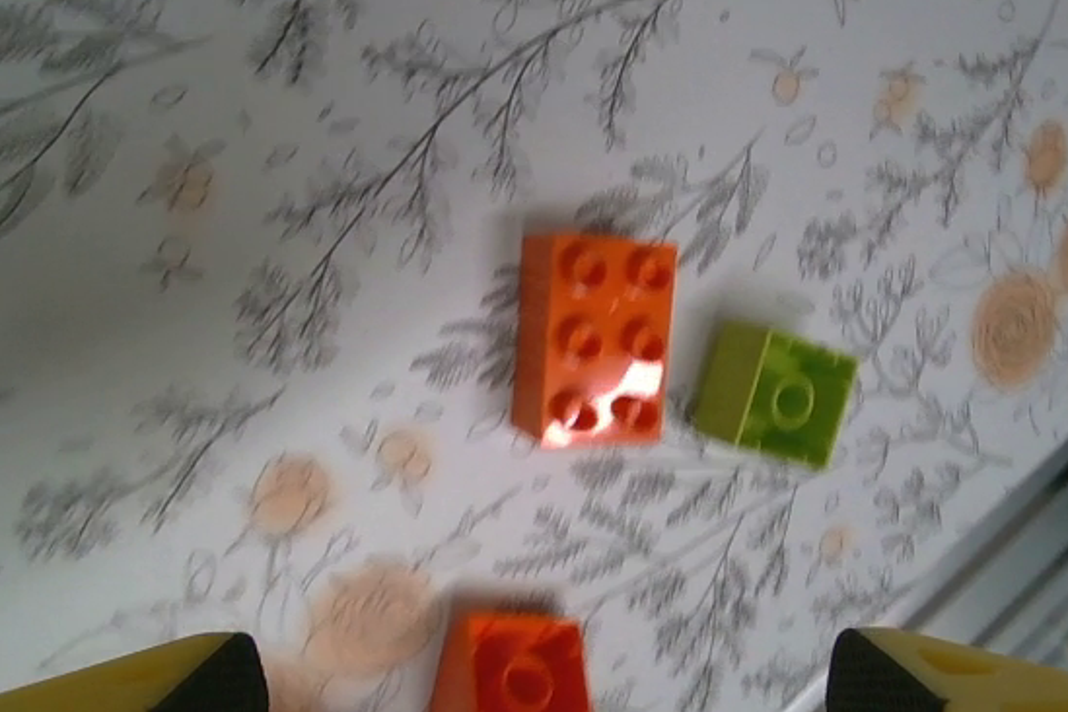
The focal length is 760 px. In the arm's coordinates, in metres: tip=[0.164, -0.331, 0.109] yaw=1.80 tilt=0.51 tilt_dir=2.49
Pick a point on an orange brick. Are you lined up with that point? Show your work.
Orange brick: at (594, 339)
Where the gripper would land: (388, 486)
Gap right in the image ≈ 0.044 m
Gap up in the image ≈ 0.034 m
Image right, in the arm's axes = (cos(yaw), sin(yaw)) = (cos(1.80), sin(1.80)) = (-0.227, 0.974)
Image up, in the arm's axes = (-sin(yaw), cos(yaw)) = (-0.974, -0.227)
Move = gap right × image right + gap up × image up = 0.044 × (-0.227, 0.974) + 0.034 × (-0.974, -0.227) = (-0.043, 0.035) m
New position = tip + move = (0.164, -0.331) + (-0.043, 0.035) = (0.121, -0.296) m
Distance to move = √((-0.043)² + 0.035²) = 0.055 m
Lined up (within 0.02 m)? 0.055 ≥ 0.02, so no
